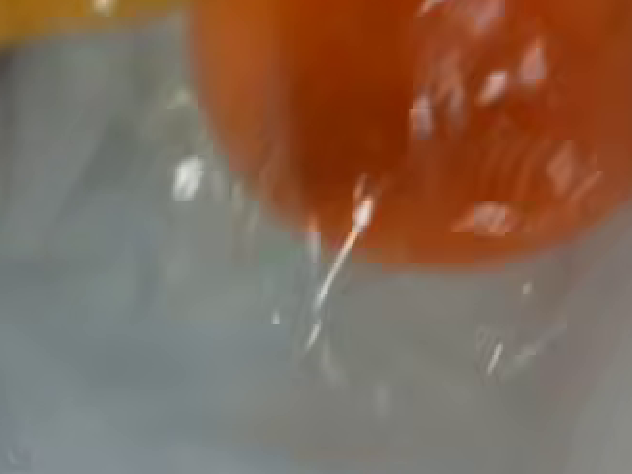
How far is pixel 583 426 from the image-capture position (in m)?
0.218

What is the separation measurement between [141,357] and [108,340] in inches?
0.54

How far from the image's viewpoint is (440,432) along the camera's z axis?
0.794ft

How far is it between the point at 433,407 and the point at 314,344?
0.115 ft

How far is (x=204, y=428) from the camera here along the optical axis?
288mm

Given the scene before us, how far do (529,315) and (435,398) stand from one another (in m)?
0.029

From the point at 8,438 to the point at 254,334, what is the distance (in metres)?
0.106

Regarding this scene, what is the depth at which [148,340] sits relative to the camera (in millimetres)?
301

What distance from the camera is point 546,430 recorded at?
22.5 centimetres

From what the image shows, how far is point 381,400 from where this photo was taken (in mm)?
253

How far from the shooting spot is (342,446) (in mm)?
260

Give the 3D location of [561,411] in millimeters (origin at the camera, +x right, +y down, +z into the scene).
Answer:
(47, 34, 222)

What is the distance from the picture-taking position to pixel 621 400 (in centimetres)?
21.3

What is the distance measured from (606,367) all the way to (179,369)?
11.9 centimetres

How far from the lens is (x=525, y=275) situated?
0.755 ft

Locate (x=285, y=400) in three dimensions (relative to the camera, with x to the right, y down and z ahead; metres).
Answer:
(-0.007, 0.039, 0.271)

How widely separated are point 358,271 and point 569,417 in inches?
2.35

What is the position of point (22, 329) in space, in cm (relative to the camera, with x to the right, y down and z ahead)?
(-8.6, 2.7, 33.6)
